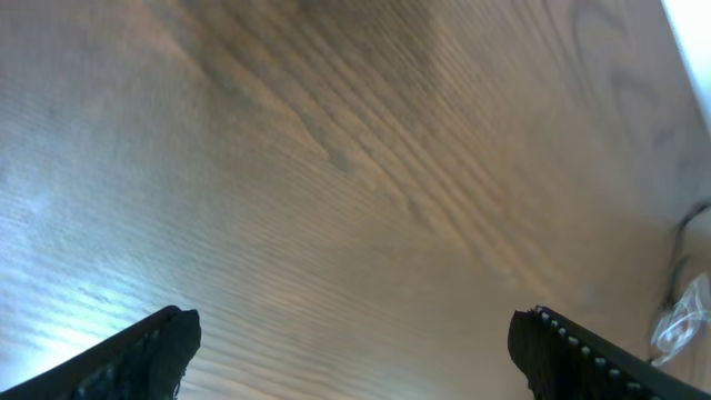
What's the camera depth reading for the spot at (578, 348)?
Approximately 3.0 inches
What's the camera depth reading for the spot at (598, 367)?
Approximately 2.7 inches
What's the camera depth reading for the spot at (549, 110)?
Approximately 13.6 inches
